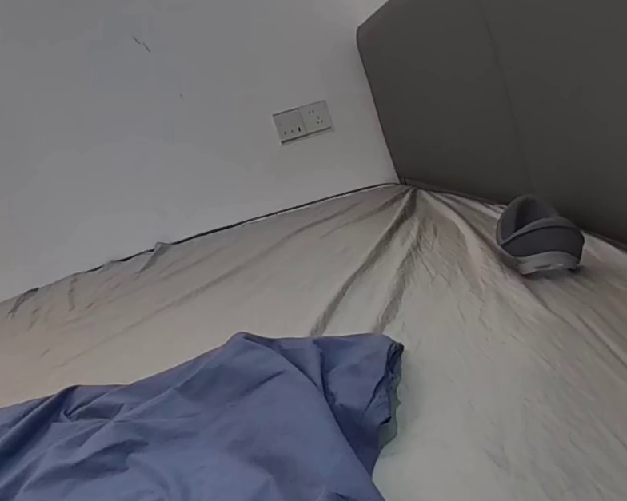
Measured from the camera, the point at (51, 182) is 52in away.
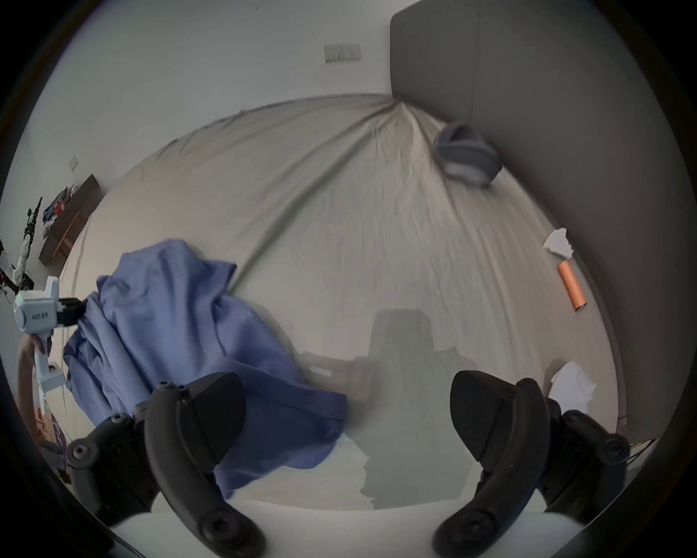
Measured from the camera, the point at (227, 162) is 16in away.
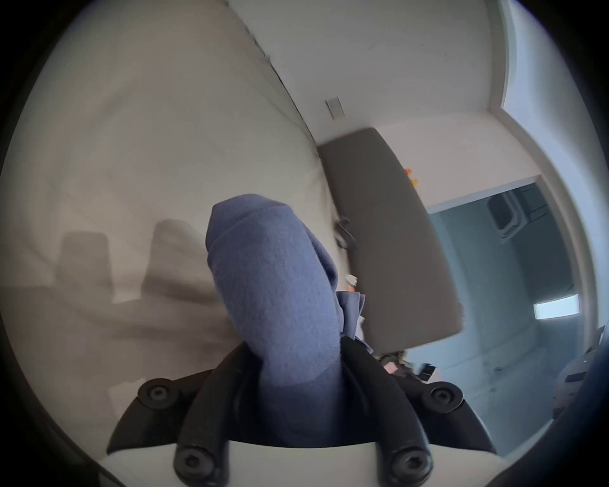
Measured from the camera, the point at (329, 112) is 44in away.
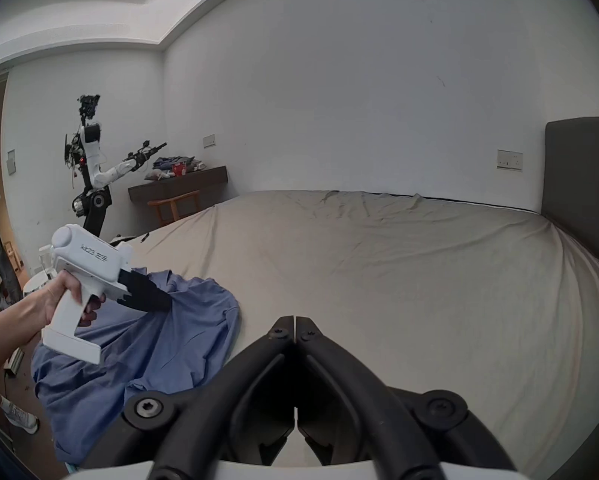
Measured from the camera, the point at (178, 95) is 65in away.
